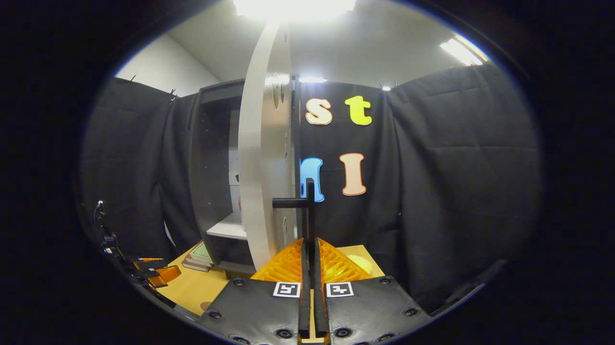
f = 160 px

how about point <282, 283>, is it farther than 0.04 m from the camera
yes

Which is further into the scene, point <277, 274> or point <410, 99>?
point <410, 99>

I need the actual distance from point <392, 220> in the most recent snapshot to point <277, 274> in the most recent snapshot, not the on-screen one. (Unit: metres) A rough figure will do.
roughly 0.37 m

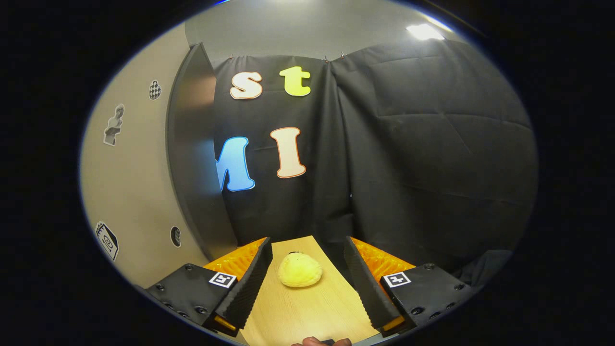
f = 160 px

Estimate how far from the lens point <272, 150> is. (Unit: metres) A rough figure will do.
roughly 0.31 m

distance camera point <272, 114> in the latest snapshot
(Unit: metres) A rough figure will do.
roughly 0.30 m

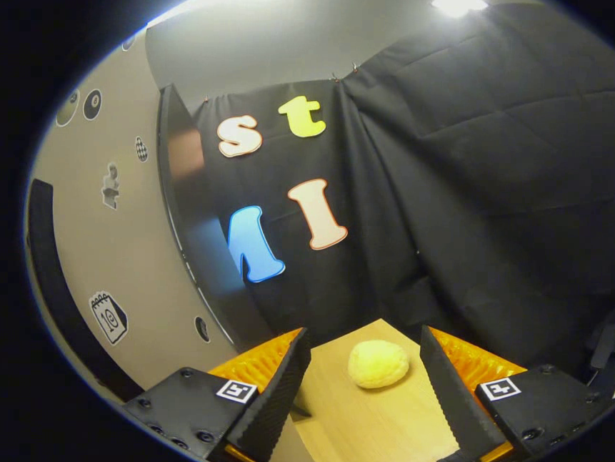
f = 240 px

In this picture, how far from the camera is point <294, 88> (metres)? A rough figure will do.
roughly 0.38 m

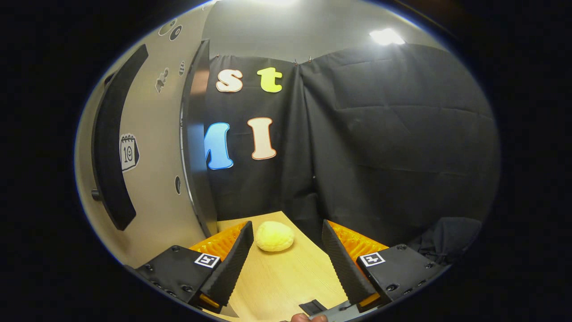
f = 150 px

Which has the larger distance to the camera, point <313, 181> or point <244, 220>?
point <313, 181>

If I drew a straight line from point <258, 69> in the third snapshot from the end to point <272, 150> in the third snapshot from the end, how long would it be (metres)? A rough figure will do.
roughly 0.24 m

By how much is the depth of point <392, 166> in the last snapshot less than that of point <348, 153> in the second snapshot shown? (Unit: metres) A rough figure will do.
0.08 m

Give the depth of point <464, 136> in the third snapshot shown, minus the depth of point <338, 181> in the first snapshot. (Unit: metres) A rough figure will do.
-0.17 m

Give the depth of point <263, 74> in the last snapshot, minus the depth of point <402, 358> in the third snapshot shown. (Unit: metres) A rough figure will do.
0.16 m

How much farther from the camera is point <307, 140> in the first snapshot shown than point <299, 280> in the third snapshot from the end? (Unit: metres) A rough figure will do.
0.20 m

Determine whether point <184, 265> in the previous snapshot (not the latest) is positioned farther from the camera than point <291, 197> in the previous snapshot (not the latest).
no

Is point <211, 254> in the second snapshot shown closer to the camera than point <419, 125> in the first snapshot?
yes

